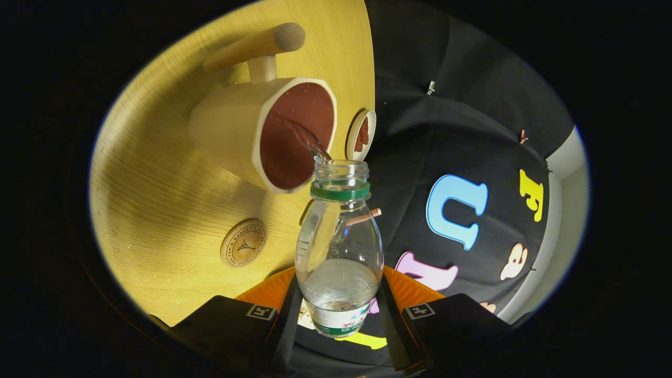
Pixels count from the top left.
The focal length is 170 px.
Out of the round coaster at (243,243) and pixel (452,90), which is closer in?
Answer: The round coaster at (243,243).
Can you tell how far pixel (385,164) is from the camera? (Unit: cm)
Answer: 73.8 cm.
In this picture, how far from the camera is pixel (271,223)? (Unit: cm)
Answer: 29.2 cm.
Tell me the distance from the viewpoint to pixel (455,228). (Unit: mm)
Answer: 591 mm.
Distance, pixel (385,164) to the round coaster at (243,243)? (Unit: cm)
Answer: 66.6 cm.
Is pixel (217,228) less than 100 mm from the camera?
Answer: No.
